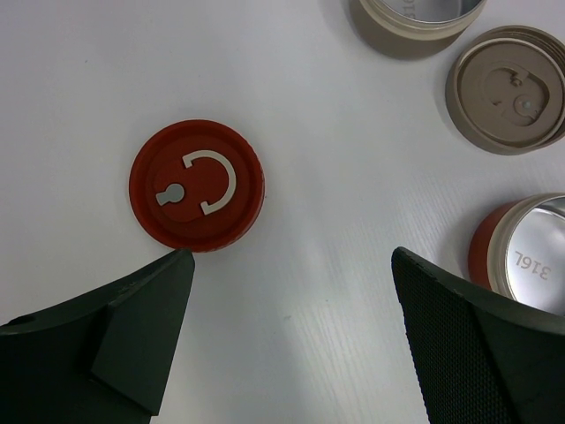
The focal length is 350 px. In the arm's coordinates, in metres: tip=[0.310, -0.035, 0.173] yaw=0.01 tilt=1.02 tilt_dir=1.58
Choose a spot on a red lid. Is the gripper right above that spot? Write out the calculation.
Red lid: pixel (197, 181)
Spot straight below the gripper: (291, 261)
Offset right in the picture ≈ -0.080 m
Offset up in the picture ≈ 0.068 m
Picture right, in the arm's axes = (cos(yaw), sin(yaw)) = (cos(0.01), sin(0.01)) = (1.000, 0.010)
Picture up, in the arm's axes = (-sin(yaw), cos(yaw)) = (-0.010, 1.000)
Move = offset right × picture right + offset up × picture up = -0.080 × (1.000, 0.010) + 0.068 × (-0.010, 1.000) = (-0.081, 0.067) m
Target = tip + move = (0.310, -0.035) + (-0.081, 0.067) = (0.229, 0.032) m
Length of the move = √((-0.081)² + 0.067²) = 0.105 m
Lined up (within 0.02 m)? 0.105 ≥ 0.02, so no
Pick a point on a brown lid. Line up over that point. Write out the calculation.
Brown lid: pixel (505, 93)
Spot straight below the gripper: (291, 261)
Offset right in the picture ≈ 0.199 m
Offset up in the picture ≈ 0.153 m
Picture right, in the arm's axes = (cos(yaw), sin(yaw)) = (cos(0.01), sin(0.01)) = (1.000, 0.010)
Picture up, in the arm's axes = (-sin(yaw), cos(yaw)) = (-0.010, 1.000)
Move = offset right × picture right + offset up × picture up = 0.199 × (1.000, 0.010) + 0.153 × (-0.010, 1.000) = (0.197, 0.155) m
Target = tip + move = (0.310, -0.035) + (0.197, 0.155) = (0.507, 0.120) m
Length of the move = √(0.197² + 0.155²) = 0.251 m
Lined up to begin with (within 0.02 m)? 0.251 ≥ 0.02, so no
